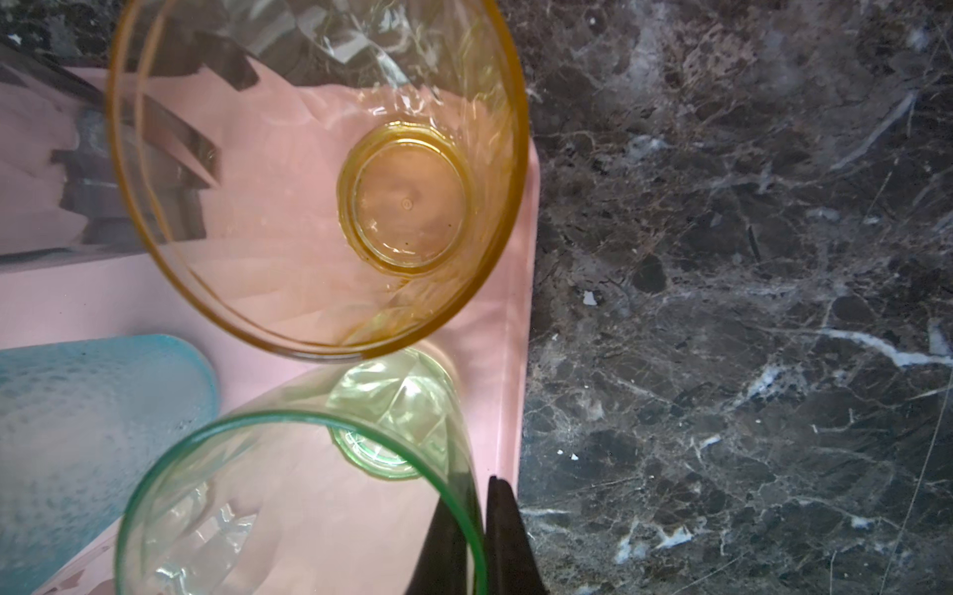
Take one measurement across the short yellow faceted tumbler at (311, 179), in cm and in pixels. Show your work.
Real span ≈ 8.0 cm
Edges: (119, 179), (523, 179)
Span in the image = 523 - 119 = 404 px
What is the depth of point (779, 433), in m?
0.172
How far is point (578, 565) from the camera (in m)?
0.187
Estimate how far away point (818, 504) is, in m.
0.178
